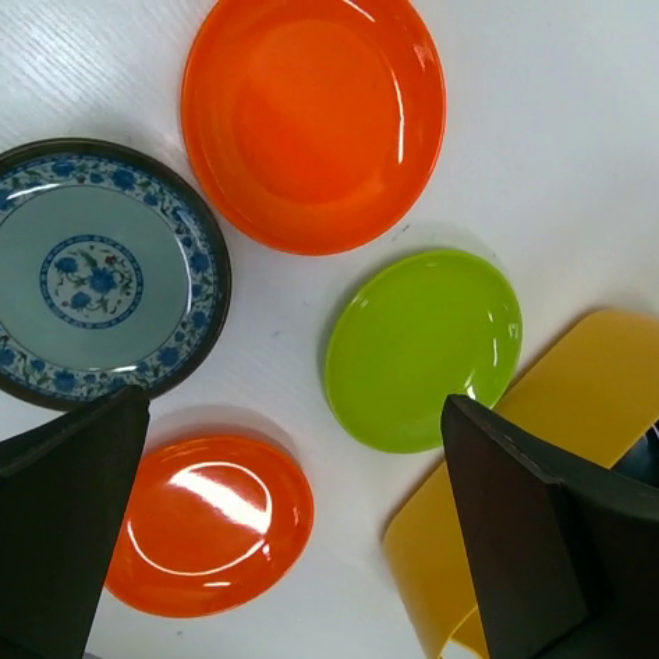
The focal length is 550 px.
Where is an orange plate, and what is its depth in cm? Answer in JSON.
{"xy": [315, 101], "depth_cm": 30.3}
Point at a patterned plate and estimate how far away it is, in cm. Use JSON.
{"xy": [80, 261], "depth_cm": 29.7}
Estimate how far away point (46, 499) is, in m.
0.097
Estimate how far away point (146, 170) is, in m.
0.284
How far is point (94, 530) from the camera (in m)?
0.117
